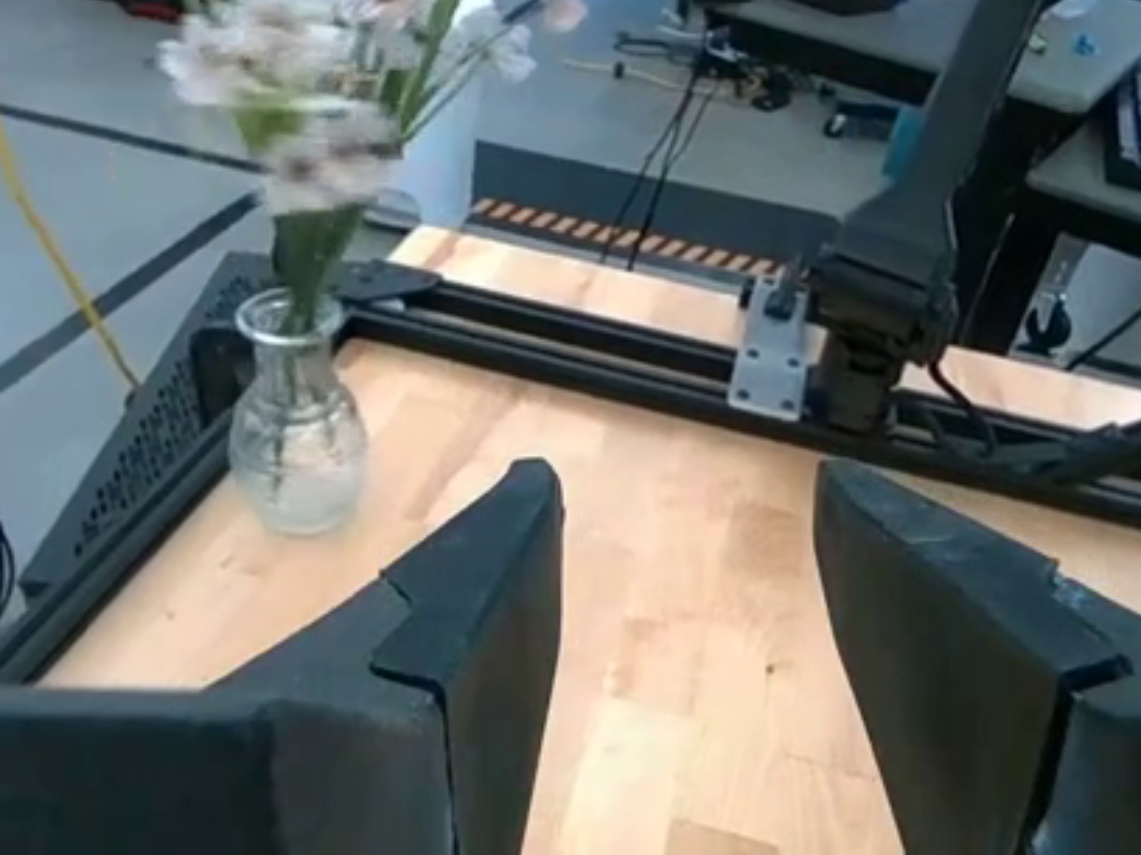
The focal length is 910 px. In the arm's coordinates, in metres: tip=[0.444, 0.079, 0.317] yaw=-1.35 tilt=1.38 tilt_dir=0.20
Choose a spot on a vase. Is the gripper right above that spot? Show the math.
Vase: at (295, 424)
Spot straight below the gripper: below the picture
Error right in the picture: about -0.148 m
Error up in the picture: about 0.290 m
Picture right, in the arm's axes = (cos(yaw), sin(yaw)) = (cos(-1.35), sin(-1.35)) = (0.219, -0.976)
Picture up, in the arm's axes = (-sin(yaw), cos(yaw)) = (0.976, 0.219)
Move = error right * picture right + error up * picture up = -0.148 * (0.219, -0.976) + 0.290 * (0.976, 0.219) = (0.251, 0.208) m
New position = tip + move = (0.444, 0.079) + (0.251, 0.208) = (0.695, 0.287) m
Length of the move = sqrt(0.251^2 + 0.208^2) = 0.326 m
Lined up (within 0.02 m)? 0.326 >= 0.02, so no
